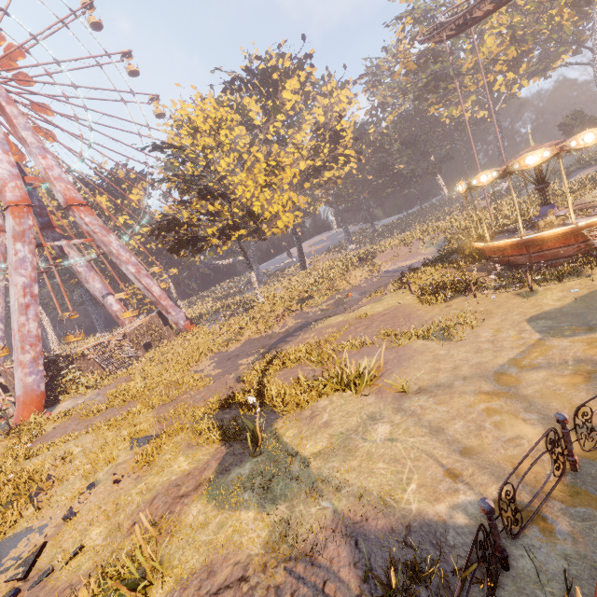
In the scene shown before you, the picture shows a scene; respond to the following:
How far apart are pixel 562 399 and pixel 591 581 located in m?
3.55

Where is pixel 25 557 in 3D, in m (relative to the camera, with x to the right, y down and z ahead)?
(-6.68, 6.34, 7.31)

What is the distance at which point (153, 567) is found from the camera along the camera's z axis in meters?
5.70

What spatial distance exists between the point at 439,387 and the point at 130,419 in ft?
39.6

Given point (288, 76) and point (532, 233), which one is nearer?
point (532, 233)

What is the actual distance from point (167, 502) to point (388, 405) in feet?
19.1

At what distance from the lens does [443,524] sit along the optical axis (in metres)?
4.45

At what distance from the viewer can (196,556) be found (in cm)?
544

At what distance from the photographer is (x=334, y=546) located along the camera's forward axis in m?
4.50

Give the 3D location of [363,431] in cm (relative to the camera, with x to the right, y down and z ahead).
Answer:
(152, 311, 699)

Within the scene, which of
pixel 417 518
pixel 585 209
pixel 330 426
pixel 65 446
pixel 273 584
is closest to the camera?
pixel 273 584

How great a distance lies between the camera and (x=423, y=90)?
49.1 metres

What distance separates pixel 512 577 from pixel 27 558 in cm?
1011

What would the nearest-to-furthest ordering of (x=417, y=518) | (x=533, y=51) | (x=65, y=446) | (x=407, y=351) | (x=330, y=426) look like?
(x=417, y=518)
(x=330, y=426)
(x=407, y=351)
(x=65, y=446)
(x=533, y=51)

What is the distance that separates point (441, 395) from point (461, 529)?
341 cm

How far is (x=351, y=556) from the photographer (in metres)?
4.25

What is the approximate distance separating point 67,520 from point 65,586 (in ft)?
7.48

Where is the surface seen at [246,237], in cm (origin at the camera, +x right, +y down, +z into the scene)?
(-539, -636, 3108)

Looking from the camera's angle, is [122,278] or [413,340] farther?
[122,278]

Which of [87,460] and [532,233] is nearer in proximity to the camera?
[87,460]

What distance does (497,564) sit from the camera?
3.78m

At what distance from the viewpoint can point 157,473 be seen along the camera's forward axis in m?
8.26

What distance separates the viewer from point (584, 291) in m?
10.1
